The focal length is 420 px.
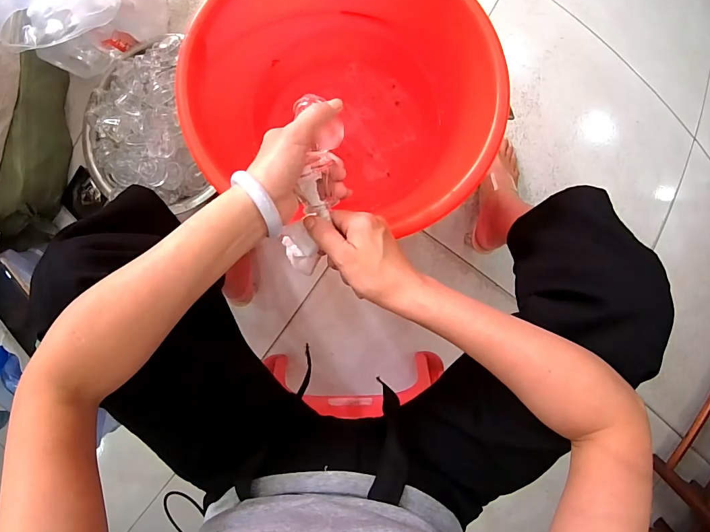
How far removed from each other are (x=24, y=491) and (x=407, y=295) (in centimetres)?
30.7

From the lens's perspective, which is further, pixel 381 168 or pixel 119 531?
pixel 119 531

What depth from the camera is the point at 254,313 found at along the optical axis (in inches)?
28.82

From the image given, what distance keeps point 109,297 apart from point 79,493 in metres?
0.143

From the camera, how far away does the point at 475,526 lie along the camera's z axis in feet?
2.624

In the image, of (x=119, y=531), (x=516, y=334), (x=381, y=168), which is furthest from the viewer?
(x=119, y=531)

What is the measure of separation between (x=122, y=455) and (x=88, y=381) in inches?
31.15

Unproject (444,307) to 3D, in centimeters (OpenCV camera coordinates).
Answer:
(7.0, 3.3, 31.7)

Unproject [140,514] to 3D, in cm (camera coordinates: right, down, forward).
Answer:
(-51.1, 66.0, 81.8)

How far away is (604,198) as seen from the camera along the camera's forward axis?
45.7 cm

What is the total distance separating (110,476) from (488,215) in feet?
3.446

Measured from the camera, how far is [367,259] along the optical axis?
0.329 metres

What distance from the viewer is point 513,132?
716mm

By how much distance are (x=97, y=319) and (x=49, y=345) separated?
43 millimetres

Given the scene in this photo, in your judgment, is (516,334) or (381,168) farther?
(381,168)

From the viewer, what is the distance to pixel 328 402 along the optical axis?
23.36 inches

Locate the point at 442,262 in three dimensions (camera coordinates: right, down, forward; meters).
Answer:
(0.162, -0.005, 0.752)

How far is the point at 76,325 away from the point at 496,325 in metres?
0.307

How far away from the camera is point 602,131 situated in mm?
705

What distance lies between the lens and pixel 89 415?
9.63 inches

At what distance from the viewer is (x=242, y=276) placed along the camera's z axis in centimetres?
66.2

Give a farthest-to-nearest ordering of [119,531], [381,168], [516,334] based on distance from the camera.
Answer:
[119,531], [381,168], [516,334]
